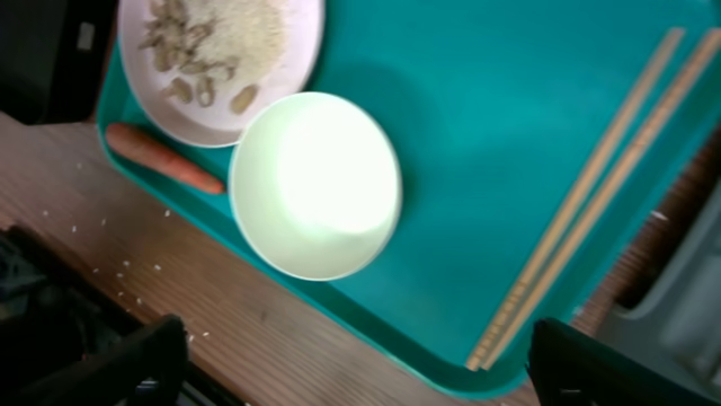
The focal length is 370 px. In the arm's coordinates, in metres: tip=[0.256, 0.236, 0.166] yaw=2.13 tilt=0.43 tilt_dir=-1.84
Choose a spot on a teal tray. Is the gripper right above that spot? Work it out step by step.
Teal tray: at (491, 80)
Going straight down, the gripper lands at: (431, 225)
Offset right in the picture: about 0.036 m
Offset up in the picture: about 0.097 m
Picture right, in the arm's axes = (cos(yaw), sin(yaw)) = (cos(2.13), sin(2.13)) = (-0.531, 0.848)
Picture up, in the arm's axes = (-sin(yaw), cos(yaw)) = (-0.848, -0.531)
Move = offset right * picture right + offset up * picture up = 0.036 * (-0.531, 0.848) + 0.097 * (-0.848, -0.531) = (-0.101, -0.021) m
New position = tip + move = (0.256, 0.236) + (-0.101, -0.021) = (0.155, 0.215) m
Length of the move = sqrt((-0.101)^2 + (-0.021)^2) = 0.103 m
Lined up (within 0.02 m)? 0.103 >= 0.02, so no
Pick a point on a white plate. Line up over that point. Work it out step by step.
White plate: at (208, 128)
Going straight down, the gripper lands at: (431, 225)
Offset right in the picture: about -0.184 m
Offset up in the picture: about 0.070 m
Picture right, in the arm's axes = (cos(yaw), sin(yaw)) = (cos(2.13), sin(2.13)) = (-0.531, 0.848)
Picture up, in the arm's axes = (-sin(yaw), cos(yaw)) = (-0.848, -0.531)
Move = offset right * picture right + offset up * picture up = -0.184 * (-0.531, 0.848) + 0.070 * (-0.848, -0.531) = (0.038, -0.193) m
New position = tip + move = (0.256, 0.236) + (0.038, -0.193) = (0.294, 0.043) m
Length of the move = sqrt(0.038^2 + (-0.193)^2) = 0.197 m
Lined up before moving (within 0.02 m)? 0.197 >= 0.02, so no
